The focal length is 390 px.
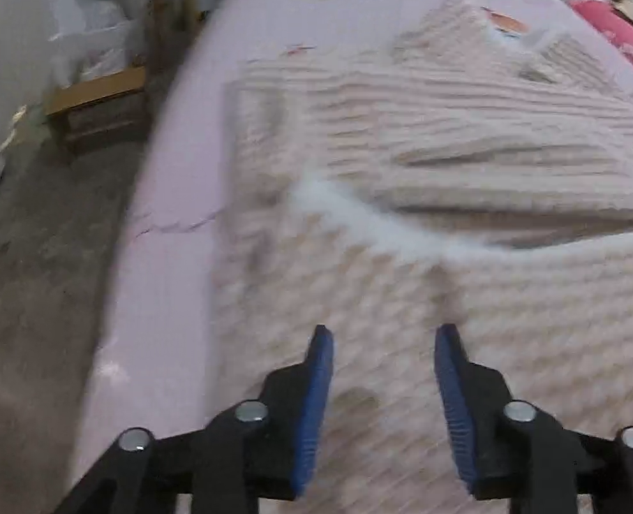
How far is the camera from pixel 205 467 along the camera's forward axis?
0.066 metres

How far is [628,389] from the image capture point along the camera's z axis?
13.4 cm

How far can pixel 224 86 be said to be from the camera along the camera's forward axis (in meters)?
0.300

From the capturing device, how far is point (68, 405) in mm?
573

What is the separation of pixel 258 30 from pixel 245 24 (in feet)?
0.087

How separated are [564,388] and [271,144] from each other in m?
0.206

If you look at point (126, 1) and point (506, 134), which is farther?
point (126, 1)

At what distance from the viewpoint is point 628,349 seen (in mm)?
144

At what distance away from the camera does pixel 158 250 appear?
208mm

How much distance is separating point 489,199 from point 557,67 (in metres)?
0.269

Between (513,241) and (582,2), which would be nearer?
(513,241)

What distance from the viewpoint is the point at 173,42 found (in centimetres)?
130.9

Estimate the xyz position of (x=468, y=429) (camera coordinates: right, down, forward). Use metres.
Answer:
(0.032, 0.039, 0.075)

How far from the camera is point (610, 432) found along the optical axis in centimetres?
12.7

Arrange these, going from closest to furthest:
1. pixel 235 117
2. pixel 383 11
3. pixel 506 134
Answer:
pixel 506 134
pixel 235 117
pixel 383 11

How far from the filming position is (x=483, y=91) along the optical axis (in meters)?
0.250

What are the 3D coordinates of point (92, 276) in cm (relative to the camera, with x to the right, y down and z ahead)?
(-47.4, 4.4, 72.5)

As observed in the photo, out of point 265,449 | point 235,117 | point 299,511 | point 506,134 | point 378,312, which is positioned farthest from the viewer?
point 235,117

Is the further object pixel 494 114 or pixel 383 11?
pixel 383 11

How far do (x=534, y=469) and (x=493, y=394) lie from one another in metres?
0.026

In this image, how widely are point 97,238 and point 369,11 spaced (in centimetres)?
71.1

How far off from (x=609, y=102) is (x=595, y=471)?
0.344 meters

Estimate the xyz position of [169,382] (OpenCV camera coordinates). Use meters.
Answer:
(-0.071, 0.059, 0.170)
